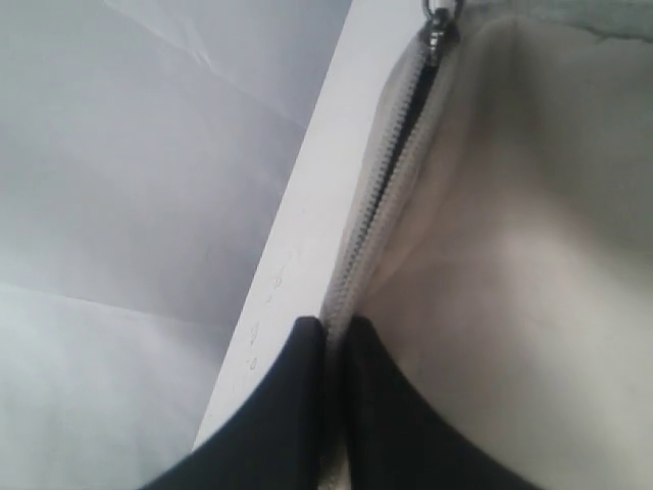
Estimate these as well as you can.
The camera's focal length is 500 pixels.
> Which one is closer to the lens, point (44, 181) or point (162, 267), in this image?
point (44, 181)
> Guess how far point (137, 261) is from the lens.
44.4 cm
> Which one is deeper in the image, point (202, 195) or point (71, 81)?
point (202, 195)
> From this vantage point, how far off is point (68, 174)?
39.2 cm
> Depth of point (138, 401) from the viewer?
47.5 cm
